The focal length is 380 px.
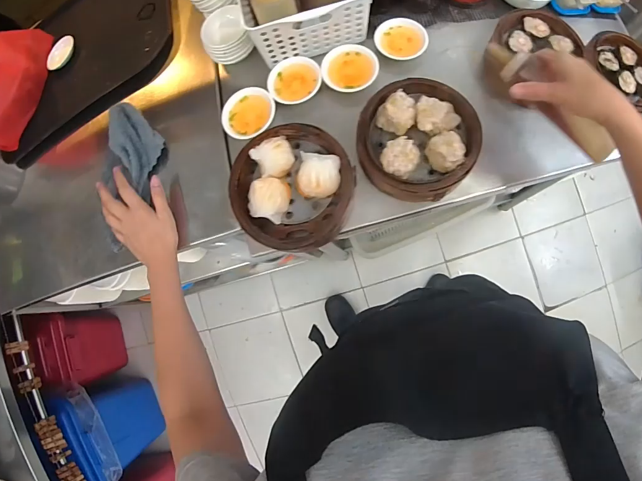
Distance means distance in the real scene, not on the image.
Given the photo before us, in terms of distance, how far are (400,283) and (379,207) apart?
267 mm

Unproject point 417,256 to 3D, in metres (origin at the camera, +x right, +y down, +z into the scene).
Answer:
(0.326, 0.055, 1.258)

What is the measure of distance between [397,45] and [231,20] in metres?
0.243

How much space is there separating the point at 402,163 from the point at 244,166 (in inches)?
7.29

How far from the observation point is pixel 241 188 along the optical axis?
442 mm

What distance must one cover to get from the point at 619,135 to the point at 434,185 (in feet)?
0.678

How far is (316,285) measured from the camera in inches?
51.17

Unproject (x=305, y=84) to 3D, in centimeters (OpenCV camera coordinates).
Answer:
(-2.8, -20.6, 48.2)

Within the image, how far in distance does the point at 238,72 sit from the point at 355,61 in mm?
180

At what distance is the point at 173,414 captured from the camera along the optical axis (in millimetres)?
354

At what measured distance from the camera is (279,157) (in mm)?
423

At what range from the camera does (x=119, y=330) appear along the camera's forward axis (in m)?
1.378

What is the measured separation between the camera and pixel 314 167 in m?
0.415

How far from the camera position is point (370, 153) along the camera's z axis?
413mm

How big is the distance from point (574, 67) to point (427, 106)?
6.76 inches

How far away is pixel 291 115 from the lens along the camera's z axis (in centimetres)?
50.2

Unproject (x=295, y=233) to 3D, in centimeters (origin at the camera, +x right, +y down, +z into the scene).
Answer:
(-3.0, -0.8, 45.2)

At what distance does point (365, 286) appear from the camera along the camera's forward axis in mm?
1293
